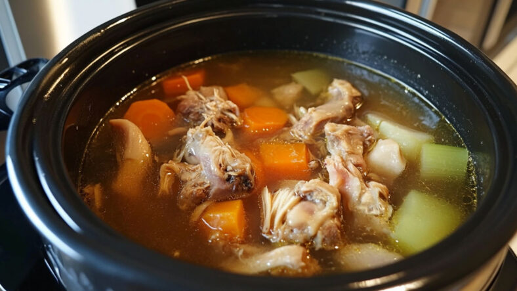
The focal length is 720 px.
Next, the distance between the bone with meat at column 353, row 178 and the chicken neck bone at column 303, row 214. Around 4.4cm, point to point.
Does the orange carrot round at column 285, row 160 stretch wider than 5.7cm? nope
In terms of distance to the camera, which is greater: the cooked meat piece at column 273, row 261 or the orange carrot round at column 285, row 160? Probably the orange carrot round.
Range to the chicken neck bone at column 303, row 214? The chicken neck bone at column 303, row 214 sits about 40.5cm away.
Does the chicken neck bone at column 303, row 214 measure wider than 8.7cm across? nope
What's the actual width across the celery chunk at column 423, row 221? About 4.0cm across.
